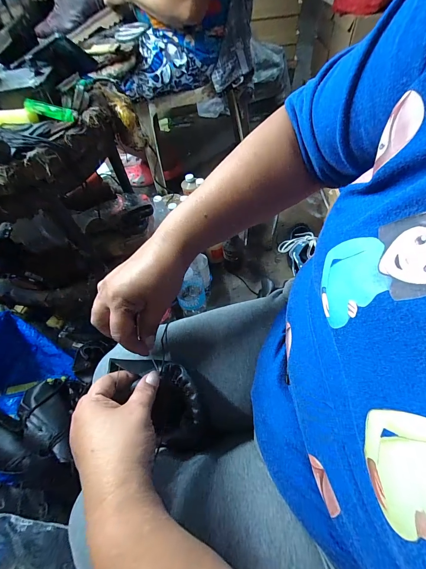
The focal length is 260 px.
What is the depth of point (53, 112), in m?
0.43
